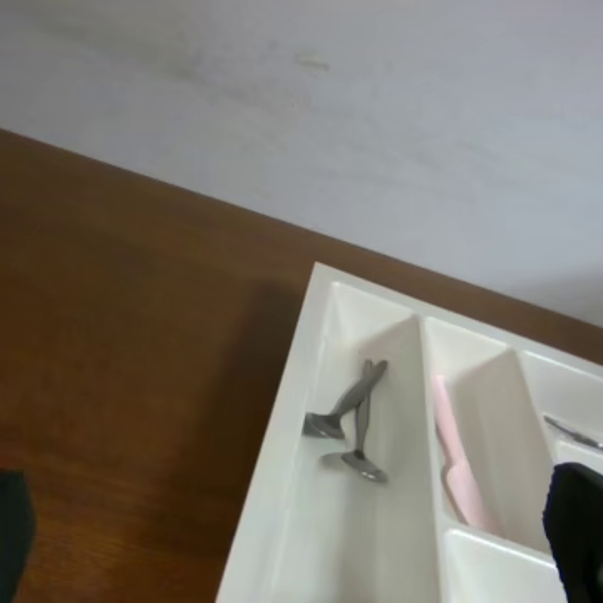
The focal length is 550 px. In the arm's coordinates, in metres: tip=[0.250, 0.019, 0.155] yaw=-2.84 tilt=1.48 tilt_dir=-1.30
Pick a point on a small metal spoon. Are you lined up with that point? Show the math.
Small metal spoon: at (319, 424)
Spot straight below the gripper: below the picture
Error right in the picture: about 0.070 m
Error up in the picture: about 0.196 m
Picture right, in the arm's axes = (cos(yaw), sin(yaw)) = (cos(-2.84), sin(-2.84)) = (-0.955, -0.297)
Picture up, in the arm's axes = (-sin(yaw), cos(yaw)) = (0.297, -0.955)
Move = error right * picture right + error up * picture up = 0.070 * (-0.955, -0.297) + 0.196 * (0.297, -0.955) = (-0.009, -0.208) m
Target = tip + move = (0.250, 0.019) + (-0.009, -0.208) = (0.241, -0.189) m
Length of the move = sqrt((-0.009)^2 + (-0.208)^2) = 0.208 m
Lined up (within 0.02 m)? 0.208 >= 0.02, so no
